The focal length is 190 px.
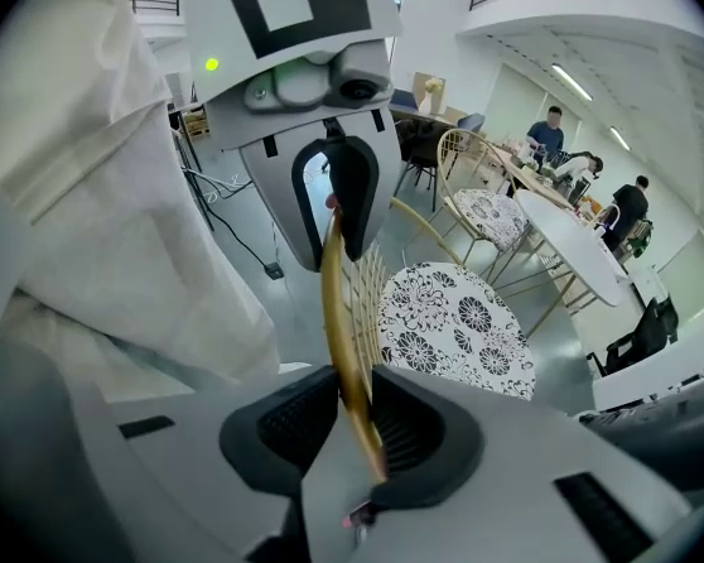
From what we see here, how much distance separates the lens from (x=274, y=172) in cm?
9.6

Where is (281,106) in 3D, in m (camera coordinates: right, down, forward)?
(-0.037, -0.090, 0.074)

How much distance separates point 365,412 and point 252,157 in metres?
0.161

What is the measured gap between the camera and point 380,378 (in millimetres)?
94

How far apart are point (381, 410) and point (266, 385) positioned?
0.064 m

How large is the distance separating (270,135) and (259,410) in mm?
131

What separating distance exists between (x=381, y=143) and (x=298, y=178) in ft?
0.201

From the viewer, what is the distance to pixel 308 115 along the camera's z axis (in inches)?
3.31

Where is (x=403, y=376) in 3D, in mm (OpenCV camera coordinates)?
(25, 48, 88)

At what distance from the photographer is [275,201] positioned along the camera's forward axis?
107 millimetres

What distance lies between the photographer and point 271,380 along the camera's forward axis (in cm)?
8.6

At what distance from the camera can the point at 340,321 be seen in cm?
11.8

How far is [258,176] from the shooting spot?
3.71 inches

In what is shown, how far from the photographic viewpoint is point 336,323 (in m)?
0.118

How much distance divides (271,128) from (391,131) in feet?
0.257

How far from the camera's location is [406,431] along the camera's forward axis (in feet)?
0.251

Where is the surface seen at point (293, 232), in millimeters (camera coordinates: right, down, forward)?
(-40, -33, 124)

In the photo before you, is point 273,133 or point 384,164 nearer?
point 273,133

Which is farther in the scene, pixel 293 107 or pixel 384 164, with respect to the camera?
pixel 384 164

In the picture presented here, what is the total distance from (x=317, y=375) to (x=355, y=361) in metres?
0.024

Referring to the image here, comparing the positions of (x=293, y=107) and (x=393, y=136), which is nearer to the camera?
(x=293, y=107)
